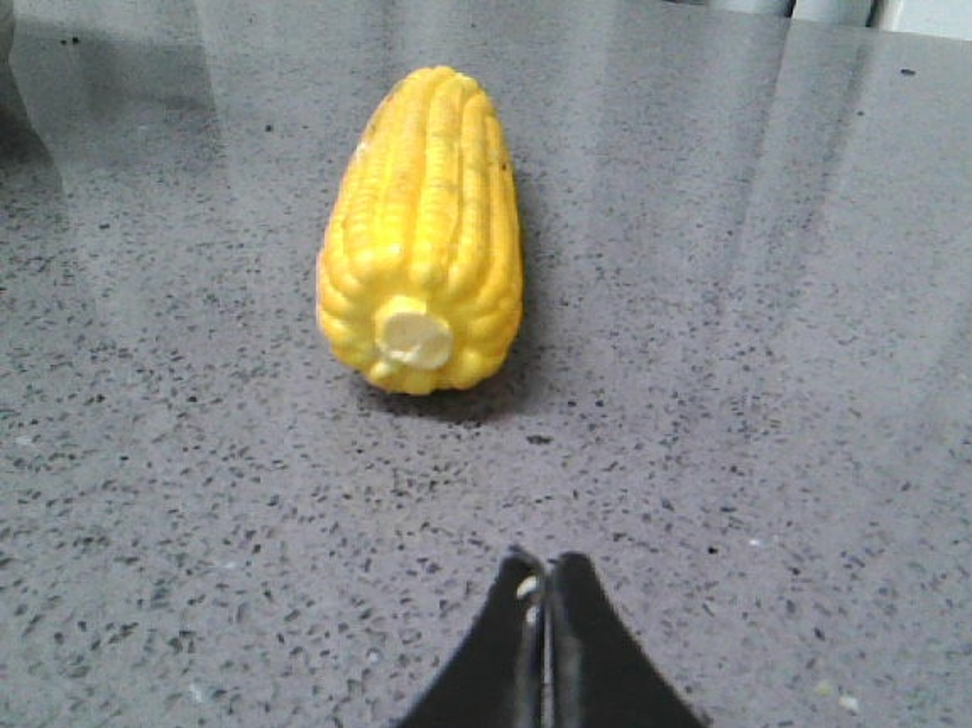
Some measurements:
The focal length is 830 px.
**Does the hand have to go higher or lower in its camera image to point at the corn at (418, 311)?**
up

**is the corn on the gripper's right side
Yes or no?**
no

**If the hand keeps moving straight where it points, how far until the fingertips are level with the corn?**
8.0 centimeters

